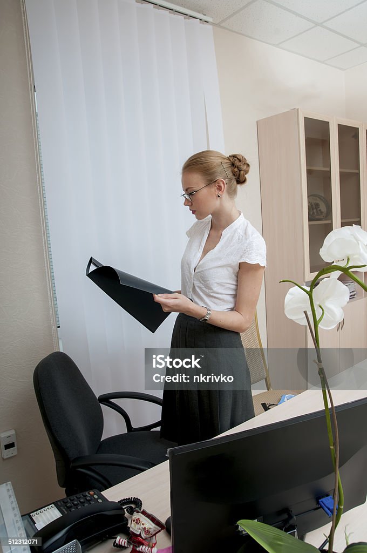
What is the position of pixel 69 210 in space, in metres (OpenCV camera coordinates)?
(-0.54, -0.31, 1.91)

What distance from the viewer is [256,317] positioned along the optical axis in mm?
2566

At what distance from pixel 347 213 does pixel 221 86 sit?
147 centimetres

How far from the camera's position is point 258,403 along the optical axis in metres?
2.61

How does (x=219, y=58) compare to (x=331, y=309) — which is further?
(x=219, y=58)

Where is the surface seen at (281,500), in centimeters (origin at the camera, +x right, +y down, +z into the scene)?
(20, 45, 80)

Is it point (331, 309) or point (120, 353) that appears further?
point (120, 353)

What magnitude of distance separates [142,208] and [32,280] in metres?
0.70

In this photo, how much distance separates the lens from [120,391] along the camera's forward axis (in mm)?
1995

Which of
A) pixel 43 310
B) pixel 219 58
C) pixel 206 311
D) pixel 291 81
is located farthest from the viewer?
pixel 291 81

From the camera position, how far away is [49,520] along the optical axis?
92 centimetres

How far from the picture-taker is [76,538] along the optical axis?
0.90m

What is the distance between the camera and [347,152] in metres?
3.23

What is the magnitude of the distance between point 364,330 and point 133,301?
8.65 feet

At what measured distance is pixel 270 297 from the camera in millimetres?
3098

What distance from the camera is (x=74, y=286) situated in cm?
194

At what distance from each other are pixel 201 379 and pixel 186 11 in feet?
6.99

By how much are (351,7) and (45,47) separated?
6.42 ft

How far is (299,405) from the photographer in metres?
1.55

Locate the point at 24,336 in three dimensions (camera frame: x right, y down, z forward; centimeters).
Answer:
(-75, 28, 188)

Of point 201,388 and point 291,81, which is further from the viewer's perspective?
point 291,81

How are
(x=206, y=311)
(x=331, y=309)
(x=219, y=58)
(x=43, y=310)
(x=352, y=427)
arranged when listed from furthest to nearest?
(x=219, y=58), (x=43, y=310), (x=206, y=311), (x=352, y=427), (x=331, y=309)

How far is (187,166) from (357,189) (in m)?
2.19
